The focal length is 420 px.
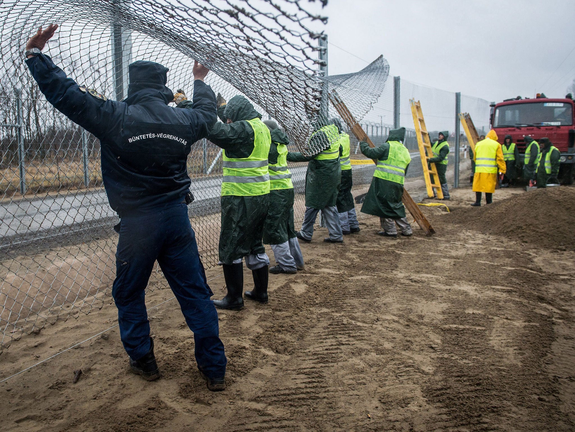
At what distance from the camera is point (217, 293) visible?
4109 millimetres

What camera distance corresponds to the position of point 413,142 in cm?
1423

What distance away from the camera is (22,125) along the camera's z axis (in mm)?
3473

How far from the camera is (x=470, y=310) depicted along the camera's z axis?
371cm

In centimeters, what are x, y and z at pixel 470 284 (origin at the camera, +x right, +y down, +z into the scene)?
(194, 73, 444)

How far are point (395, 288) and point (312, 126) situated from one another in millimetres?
1846

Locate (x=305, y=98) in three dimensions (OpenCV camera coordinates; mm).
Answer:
(126, -825, 2943)

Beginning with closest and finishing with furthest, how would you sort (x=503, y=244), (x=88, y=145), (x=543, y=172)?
(x=88, y=145), (x=503, y=244), (x=543, y=172)

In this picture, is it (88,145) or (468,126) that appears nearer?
(88,145)

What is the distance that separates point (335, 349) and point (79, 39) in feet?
9.47

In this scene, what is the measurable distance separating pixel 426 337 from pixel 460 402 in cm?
85

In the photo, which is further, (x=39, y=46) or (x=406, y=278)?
(x=406, y=278)

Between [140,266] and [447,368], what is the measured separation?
2.03 metres

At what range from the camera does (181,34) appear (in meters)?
2.73

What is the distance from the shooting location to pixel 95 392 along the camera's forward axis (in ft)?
7.97

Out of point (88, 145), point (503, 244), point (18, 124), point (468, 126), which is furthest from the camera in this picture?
point (468, 126)

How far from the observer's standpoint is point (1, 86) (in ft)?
8.91

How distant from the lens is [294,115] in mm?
3463

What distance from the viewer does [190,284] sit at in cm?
245

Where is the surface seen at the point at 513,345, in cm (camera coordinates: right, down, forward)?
(165, 94, 304)

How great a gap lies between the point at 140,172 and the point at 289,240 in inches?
104

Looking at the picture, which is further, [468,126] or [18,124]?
[468,126]

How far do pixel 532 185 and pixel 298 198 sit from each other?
7.36m
